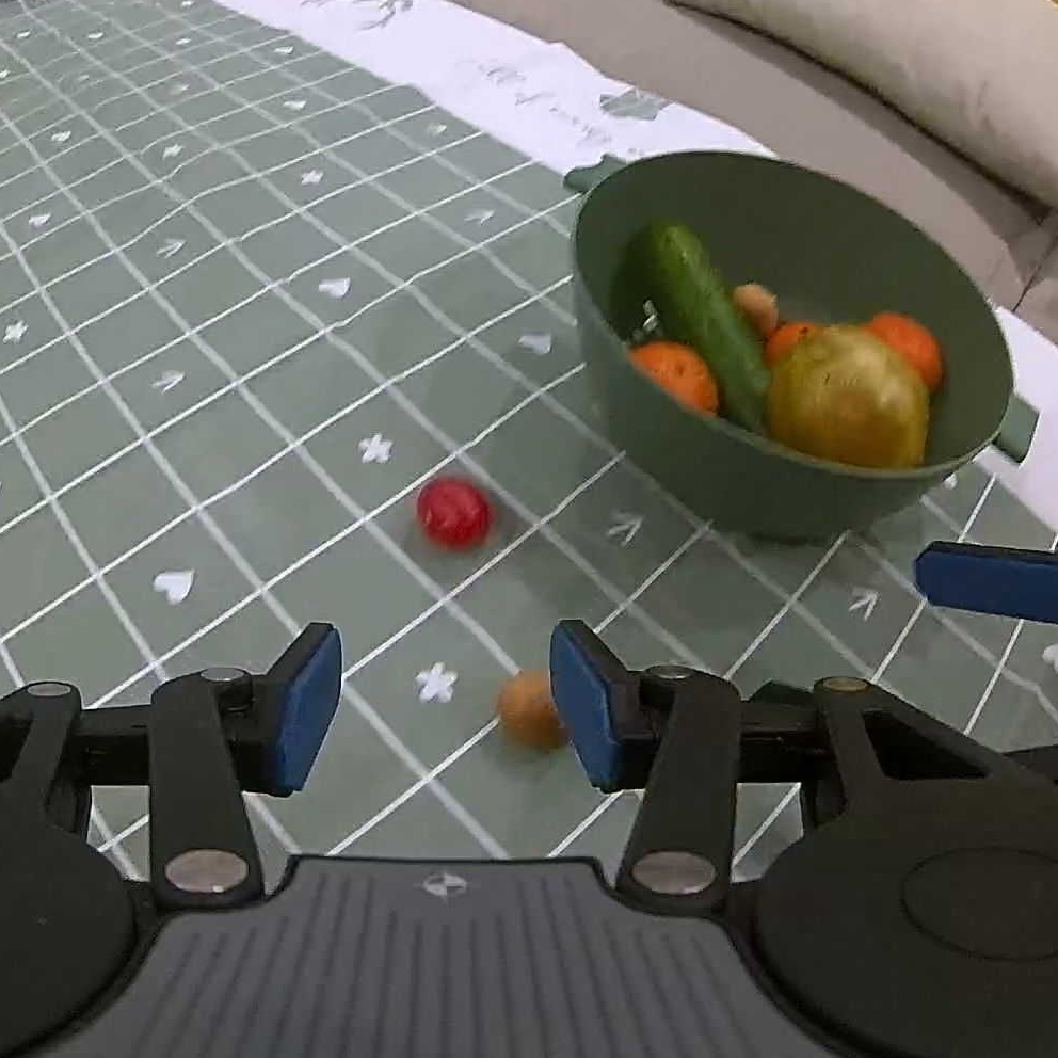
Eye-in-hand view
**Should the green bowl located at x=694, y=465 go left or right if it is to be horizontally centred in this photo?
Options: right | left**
left

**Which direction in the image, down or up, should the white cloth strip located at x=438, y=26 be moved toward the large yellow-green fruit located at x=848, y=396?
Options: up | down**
down

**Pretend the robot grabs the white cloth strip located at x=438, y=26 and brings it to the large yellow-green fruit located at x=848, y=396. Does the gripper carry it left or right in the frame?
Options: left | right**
right

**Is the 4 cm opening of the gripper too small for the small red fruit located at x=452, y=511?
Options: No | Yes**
No

